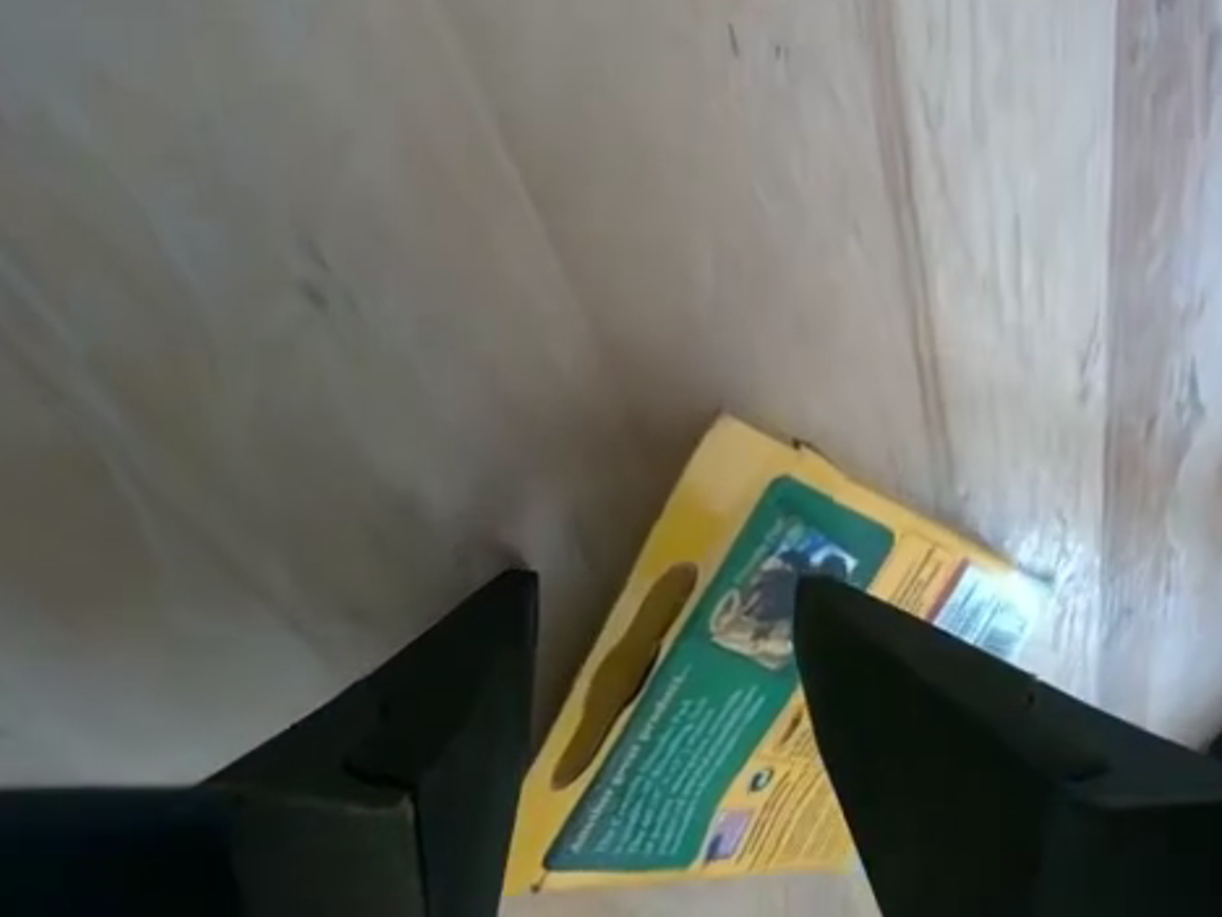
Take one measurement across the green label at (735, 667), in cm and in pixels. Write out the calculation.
True span ≈ 6.8 cm
Opposite edges: (608, 871), (837, 506)
Span in the image = √((837 - 608)² + (871 - 506)²) = 431 px
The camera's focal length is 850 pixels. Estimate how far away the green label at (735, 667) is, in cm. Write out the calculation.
Distance = focal length × true span / span in the image = 850 × 6.8 / 431 = 13.4 cm
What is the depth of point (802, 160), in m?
0.103
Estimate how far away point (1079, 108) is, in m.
0.126
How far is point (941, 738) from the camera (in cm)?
7.1
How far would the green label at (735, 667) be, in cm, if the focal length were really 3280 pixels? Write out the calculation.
Distance = focal length × true span / span in the image = 3280 × 6.8 / 431 = 51.7 cm
